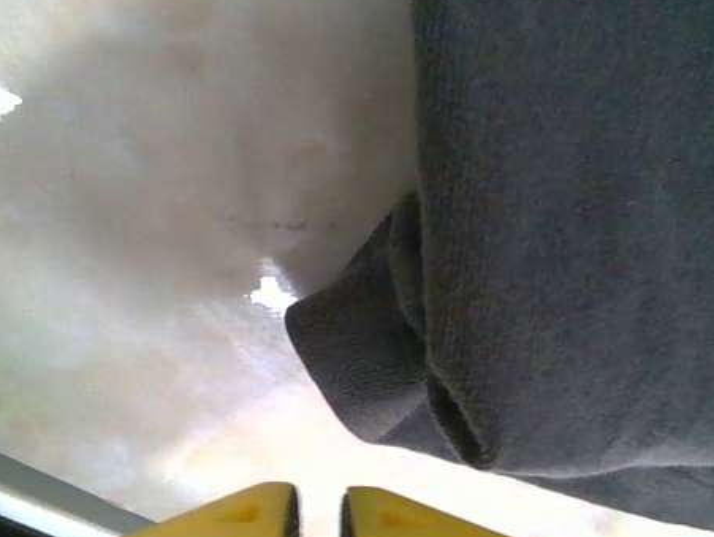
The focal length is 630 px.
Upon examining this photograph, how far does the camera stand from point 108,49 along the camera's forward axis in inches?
3.60

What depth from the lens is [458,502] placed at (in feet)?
0.52

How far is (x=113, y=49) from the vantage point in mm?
91

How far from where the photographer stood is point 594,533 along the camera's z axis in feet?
0.57

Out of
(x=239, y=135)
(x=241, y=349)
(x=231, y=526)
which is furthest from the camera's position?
(x=241, y=349)

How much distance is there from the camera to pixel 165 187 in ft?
0.34

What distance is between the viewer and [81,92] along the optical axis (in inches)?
3.67

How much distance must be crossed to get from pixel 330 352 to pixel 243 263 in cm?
2.3

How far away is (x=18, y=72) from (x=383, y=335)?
70 millimetres

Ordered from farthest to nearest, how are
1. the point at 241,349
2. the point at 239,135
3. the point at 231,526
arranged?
the point at 241,349 > the point at 239,135 > the point at 231,526

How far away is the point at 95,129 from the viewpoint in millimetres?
96

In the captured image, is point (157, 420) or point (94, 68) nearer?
point (94, 68)

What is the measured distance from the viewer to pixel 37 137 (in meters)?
0.10

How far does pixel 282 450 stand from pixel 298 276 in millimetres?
45

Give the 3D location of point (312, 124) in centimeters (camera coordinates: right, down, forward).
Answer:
(-0.7, -2.4, 10.3)

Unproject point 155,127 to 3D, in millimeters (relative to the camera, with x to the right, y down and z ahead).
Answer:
(-32, -22, 98)

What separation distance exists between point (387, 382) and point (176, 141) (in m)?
0.05

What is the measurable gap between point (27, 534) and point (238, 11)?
0.413 ft

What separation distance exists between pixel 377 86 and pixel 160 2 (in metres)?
0.04

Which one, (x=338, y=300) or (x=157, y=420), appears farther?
(x=157, y=420)

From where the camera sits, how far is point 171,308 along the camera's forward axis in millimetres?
114

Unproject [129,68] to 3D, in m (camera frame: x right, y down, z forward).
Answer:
(-0.035, -0.030, 0.093)
